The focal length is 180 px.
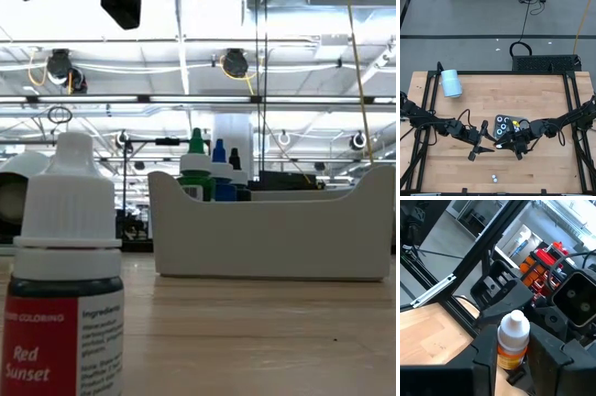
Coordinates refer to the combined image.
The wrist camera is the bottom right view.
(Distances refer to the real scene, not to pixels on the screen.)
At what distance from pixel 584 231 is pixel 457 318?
4.60 meters

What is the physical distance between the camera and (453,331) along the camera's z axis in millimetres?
511

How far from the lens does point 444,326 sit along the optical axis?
19.78 inches

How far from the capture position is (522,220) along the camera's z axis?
4608mm

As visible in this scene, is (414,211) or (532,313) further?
(414,211)

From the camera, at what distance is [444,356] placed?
16.32 inches

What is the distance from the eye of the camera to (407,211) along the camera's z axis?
0.54 metres

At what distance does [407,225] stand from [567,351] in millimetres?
633

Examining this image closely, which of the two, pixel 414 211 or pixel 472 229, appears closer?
pixel 414 211

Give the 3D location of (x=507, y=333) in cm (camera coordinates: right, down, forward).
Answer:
(0.5, 1.7, 8.8)

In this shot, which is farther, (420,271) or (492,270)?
(420,271)

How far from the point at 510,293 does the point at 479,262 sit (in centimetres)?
39.1

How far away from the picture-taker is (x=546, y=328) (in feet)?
0.58

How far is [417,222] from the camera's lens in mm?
555

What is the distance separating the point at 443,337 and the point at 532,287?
1881 millimetres

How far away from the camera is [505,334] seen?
8.8 centimetres

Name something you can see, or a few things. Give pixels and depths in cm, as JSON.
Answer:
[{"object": "orange food coloring bottle", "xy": [512, 342], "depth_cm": 9.0}]

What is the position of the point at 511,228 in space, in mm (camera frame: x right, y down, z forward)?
(350, -1777, 4530)
